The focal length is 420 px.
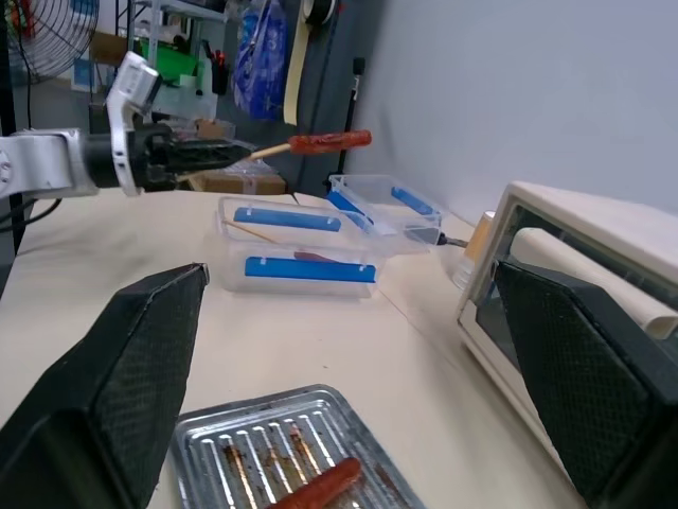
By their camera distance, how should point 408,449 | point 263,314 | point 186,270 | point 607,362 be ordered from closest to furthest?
point 607,362 < point 186,270 < point 408,449 < point 263,314

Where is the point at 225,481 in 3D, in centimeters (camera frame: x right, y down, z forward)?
(-6.6, 14.1, 25.3)

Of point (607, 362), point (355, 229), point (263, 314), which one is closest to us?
point (607, 362)

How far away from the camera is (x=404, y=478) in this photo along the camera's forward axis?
275mm

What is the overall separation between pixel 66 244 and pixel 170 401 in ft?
1.60

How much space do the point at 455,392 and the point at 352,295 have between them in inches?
6.59

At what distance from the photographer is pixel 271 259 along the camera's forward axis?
43.9 centimetres

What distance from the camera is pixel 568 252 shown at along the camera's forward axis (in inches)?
11.97

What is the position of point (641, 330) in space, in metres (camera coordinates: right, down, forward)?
(0.049, 0.013, 0.066)

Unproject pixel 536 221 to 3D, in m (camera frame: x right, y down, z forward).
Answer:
(0.182, -0.027, 0.373)

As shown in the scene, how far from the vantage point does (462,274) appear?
2.007 feet

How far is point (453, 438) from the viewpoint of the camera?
1.129 feet

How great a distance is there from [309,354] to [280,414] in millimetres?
102

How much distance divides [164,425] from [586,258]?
0.31m

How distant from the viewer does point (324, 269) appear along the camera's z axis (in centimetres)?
46.2

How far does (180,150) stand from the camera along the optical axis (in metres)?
0.38

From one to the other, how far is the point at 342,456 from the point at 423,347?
7.94 inches

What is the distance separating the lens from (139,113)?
15.55 inches

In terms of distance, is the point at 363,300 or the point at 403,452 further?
the point at 363,300

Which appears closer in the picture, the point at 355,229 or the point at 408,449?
the point at 408,449

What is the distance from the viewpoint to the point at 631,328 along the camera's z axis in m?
0.07

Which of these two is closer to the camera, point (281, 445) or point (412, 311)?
point (281, 445)

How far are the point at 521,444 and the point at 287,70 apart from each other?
100.2 cm
